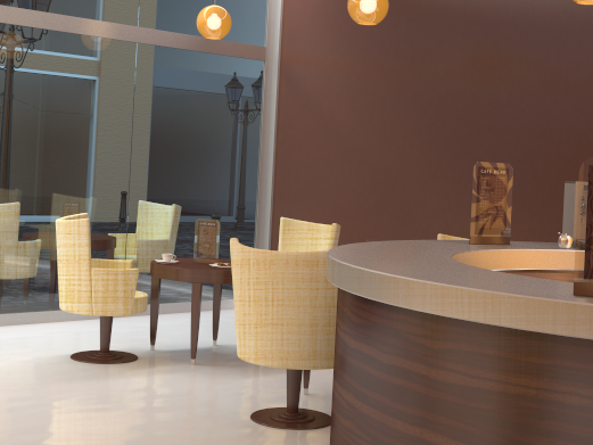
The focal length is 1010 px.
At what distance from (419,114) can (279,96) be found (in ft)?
6.26

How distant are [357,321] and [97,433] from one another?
222 cm

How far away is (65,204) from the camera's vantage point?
8757 millimetres

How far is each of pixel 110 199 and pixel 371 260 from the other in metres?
5.56

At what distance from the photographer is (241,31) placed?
9930mm

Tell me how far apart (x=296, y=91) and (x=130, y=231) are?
2194mm

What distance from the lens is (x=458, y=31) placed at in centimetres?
843

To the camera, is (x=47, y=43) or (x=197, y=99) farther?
(x=197, y=99)

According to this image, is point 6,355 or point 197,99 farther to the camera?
point 197,99

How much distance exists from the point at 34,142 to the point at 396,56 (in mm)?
3257

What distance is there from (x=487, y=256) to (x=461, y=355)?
1.63 meters

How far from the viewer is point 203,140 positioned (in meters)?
9.72

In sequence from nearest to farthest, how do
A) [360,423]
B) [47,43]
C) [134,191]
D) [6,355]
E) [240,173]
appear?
[360,423] → [6,355] → [47,43] → [134,191] → [240,173]

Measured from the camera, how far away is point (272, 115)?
403 inches

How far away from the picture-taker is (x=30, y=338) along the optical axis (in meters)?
7.95

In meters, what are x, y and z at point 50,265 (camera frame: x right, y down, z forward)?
(-2.11, 0.37, 8.71)

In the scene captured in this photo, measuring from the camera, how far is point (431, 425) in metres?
3.26

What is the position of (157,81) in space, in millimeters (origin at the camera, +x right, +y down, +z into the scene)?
(-1287, -1309, 9297)

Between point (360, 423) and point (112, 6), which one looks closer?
point (360, 423)

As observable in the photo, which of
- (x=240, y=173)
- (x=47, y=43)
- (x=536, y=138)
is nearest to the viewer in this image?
(x=536, y=138)

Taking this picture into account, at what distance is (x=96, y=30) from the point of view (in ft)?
28.9

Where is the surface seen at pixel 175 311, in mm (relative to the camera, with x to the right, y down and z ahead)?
(-1142, 835, 9639)

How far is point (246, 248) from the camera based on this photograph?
5.55 metres
